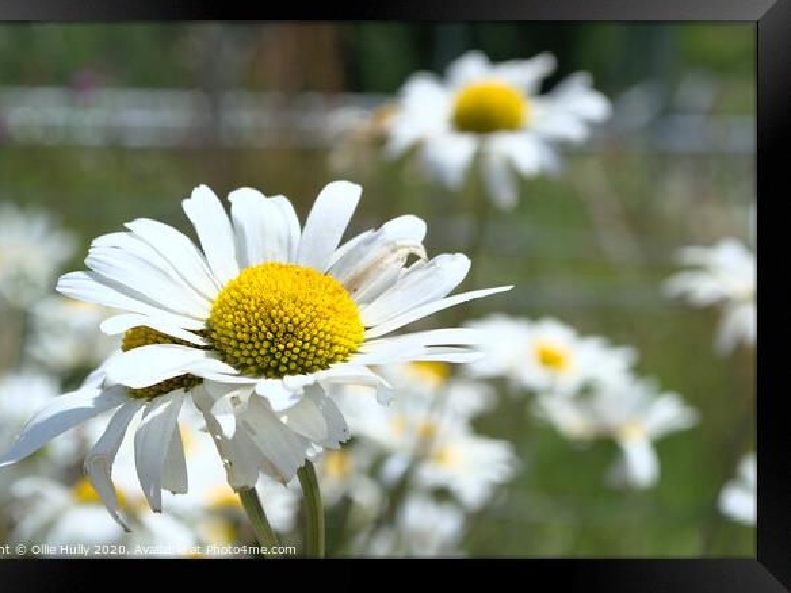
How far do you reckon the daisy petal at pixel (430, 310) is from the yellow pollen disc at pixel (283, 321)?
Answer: 19 millimetres
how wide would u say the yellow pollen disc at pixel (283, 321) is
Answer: 19 millimetres
